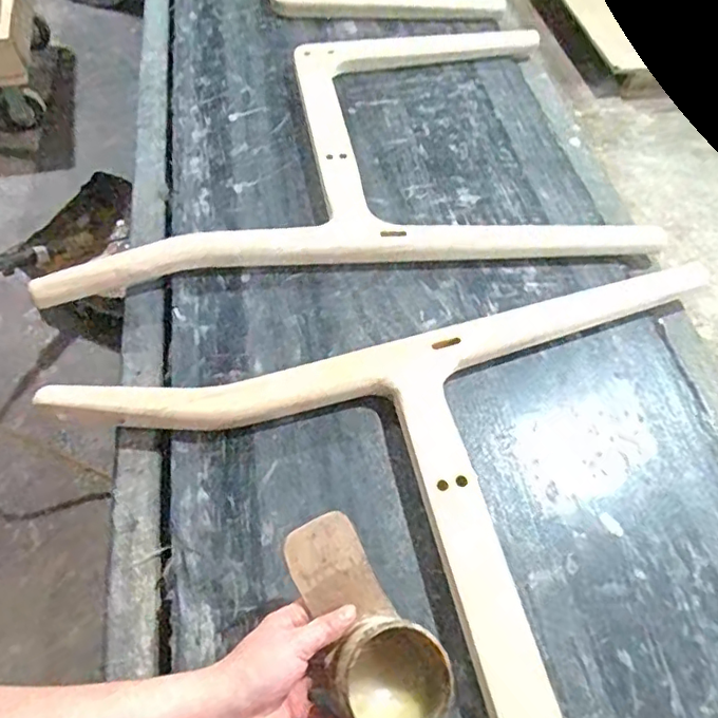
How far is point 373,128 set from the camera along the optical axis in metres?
0.940

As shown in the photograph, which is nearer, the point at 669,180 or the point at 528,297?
the point at 528,297

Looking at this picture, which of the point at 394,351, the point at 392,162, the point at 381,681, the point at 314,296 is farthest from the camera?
the point at 392,162

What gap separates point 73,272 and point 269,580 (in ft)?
1.375

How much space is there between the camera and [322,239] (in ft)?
2.550

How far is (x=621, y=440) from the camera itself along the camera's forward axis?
2.137 feet

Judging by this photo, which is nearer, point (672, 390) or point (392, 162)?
point (672, 390)

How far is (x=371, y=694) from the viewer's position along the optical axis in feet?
1.505

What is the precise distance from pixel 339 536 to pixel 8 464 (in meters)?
1.132

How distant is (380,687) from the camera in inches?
18.22

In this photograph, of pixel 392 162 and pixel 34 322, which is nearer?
pixel 392 162

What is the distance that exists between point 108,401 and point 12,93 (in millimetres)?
1804

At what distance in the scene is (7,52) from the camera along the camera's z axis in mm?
1904

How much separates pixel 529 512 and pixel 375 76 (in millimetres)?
760

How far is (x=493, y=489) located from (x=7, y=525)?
113.1cm

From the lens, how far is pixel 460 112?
0.972 metres

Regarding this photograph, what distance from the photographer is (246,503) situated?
0.601 meters

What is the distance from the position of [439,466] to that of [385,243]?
315mm

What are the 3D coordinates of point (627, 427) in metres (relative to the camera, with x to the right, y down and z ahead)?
(0.291, 0.074, 0.661)

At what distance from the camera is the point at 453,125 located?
3.144 ft

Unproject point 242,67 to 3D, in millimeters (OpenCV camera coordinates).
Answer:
(-196, -491, 1026)

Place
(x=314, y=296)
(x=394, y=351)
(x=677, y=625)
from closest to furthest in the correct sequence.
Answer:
(x=677, y=625), (x=394, y=351), (x=314, y=296)

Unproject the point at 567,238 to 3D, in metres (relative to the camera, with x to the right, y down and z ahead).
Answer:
(0.275, -0.160, 0.805)
